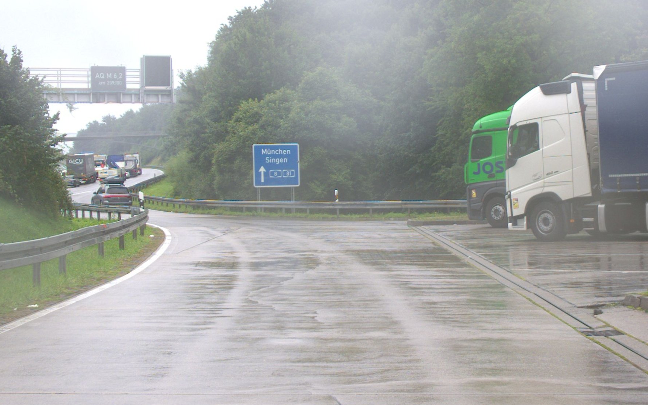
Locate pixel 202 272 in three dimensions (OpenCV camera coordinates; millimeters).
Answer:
(-2043, 1176, 21061)

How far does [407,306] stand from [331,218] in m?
44.0

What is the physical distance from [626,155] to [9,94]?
57.6 ft

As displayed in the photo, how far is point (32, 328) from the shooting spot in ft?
43.5

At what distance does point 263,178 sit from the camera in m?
66.1

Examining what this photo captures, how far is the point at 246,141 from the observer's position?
237 feet

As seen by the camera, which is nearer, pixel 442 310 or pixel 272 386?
pixel 272 386

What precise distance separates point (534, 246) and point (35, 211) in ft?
45.8

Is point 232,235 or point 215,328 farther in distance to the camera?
point 232,235

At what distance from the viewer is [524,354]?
11.2 meters

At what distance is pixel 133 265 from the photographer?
2319 centimetres

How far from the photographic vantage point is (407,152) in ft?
262

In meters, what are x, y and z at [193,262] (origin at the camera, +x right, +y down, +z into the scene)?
(-2.53, 1.15, 24.34)

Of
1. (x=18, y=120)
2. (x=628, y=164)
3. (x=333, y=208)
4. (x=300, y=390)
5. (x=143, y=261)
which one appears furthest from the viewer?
(x=333, y=208)

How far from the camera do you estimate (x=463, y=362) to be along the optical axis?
10.7 m

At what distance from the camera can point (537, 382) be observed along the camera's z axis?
31.5 feet

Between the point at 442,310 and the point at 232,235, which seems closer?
the point at 442,310

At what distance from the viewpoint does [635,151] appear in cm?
2829

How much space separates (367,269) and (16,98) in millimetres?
17204

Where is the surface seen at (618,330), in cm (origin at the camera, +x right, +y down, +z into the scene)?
(309, 134, 1317)

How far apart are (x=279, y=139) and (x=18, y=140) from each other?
3755 cm

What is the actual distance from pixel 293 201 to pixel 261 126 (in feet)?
15.3

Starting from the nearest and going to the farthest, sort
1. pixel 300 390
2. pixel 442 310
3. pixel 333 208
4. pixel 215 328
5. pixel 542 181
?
pixel 300 390 → pixel 215 328 → pixel 442 310 → pixel 542 181 → pixel 333 208
